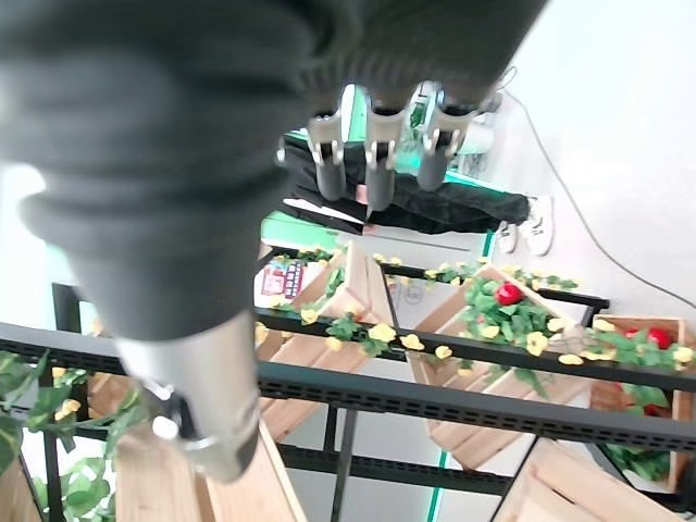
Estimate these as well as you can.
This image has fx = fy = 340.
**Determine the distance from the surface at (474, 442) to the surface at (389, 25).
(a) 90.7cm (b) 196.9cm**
(a) 90.7cm

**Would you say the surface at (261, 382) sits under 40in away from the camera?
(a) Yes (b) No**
(a) Yes

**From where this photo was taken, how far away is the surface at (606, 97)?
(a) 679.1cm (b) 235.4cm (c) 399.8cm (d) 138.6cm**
(d) 138.6cm

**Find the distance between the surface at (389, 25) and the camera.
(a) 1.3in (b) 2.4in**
(b) 2.4in

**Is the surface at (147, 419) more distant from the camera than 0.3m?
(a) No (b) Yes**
(b) Yes

